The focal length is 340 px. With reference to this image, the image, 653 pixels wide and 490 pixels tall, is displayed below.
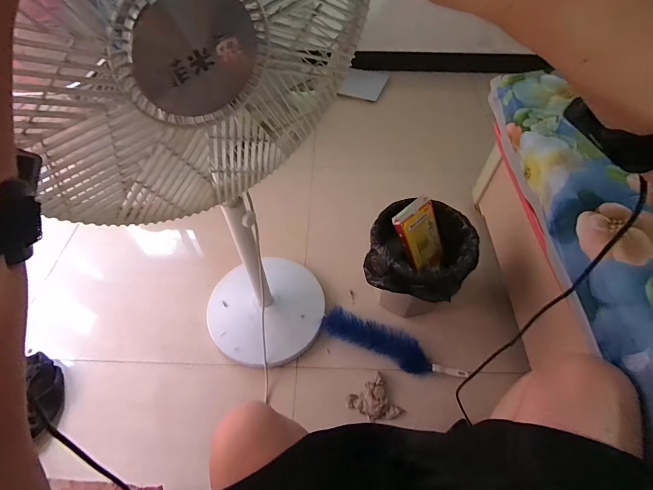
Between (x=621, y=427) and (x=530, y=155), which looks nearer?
(x=621, y=427)

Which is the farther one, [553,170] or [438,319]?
[438,319]

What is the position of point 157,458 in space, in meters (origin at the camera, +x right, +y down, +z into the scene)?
(-0.402, 0.509, 0.805)

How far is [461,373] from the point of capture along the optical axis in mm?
930

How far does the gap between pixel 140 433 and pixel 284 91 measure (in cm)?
89.7

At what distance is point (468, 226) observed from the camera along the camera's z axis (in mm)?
888

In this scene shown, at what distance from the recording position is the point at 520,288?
1032mm

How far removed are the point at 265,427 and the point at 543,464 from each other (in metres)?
0.395

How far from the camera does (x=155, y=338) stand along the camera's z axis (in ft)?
3.244

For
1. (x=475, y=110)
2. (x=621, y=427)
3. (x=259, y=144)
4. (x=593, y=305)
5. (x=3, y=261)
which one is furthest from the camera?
(x=475, y=110)

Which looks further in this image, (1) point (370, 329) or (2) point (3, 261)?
(1) point (370, 329)

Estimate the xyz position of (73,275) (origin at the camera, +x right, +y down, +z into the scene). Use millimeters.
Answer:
(-940, 113, 1257)

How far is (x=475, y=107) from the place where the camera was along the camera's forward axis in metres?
1.537

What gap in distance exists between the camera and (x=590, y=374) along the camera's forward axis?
511 mm

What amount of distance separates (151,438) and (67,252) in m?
0.832

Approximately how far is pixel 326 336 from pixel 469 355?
1.326ft

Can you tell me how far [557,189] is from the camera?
0.691 metres

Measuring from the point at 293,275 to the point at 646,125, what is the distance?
891 mm

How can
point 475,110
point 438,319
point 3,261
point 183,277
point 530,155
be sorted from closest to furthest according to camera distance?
point 3,261, point 530,155, point 438,319, point 183,277, point 475,110

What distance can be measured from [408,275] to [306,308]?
0.337m

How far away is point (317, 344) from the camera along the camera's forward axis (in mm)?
986

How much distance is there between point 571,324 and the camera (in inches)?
30.98

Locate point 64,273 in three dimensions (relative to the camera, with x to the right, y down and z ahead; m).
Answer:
(-0.979, 0.108, 1.263)
